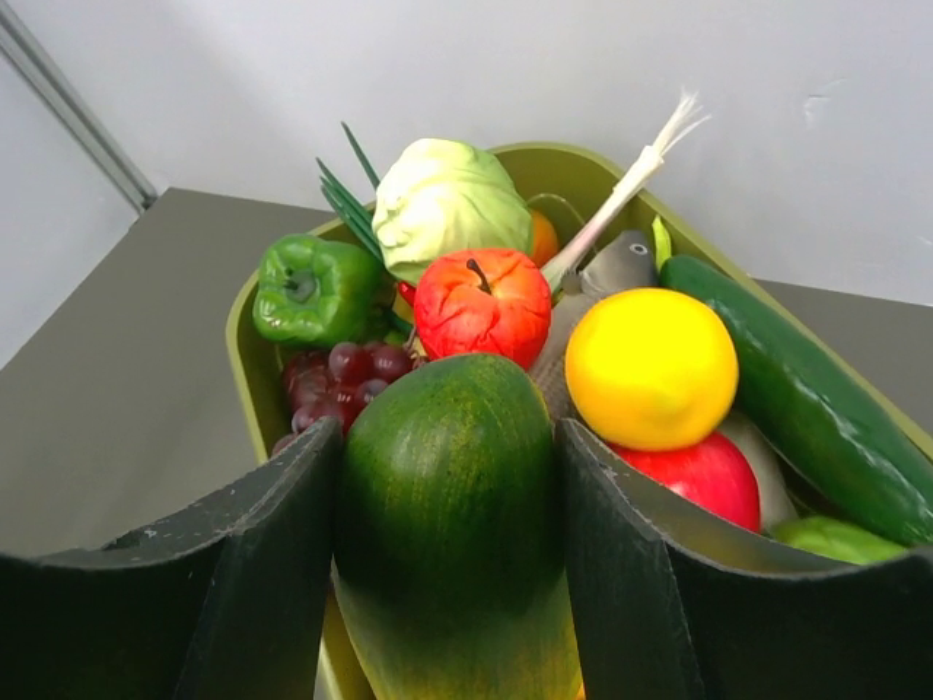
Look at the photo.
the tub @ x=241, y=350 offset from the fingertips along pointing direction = 0.15 m
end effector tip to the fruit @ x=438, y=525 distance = 0.04 m
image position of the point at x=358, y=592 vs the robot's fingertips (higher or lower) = lower
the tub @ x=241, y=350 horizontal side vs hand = left
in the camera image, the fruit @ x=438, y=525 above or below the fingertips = below
